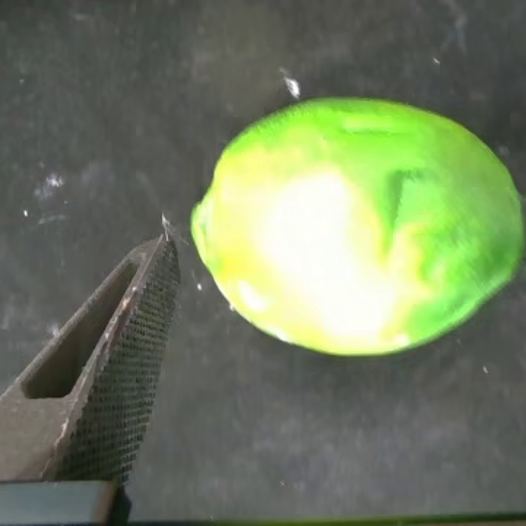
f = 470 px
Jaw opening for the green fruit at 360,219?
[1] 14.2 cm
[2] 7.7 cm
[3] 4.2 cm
2
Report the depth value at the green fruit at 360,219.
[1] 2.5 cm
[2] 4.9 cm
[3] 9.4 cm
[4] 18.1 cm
3
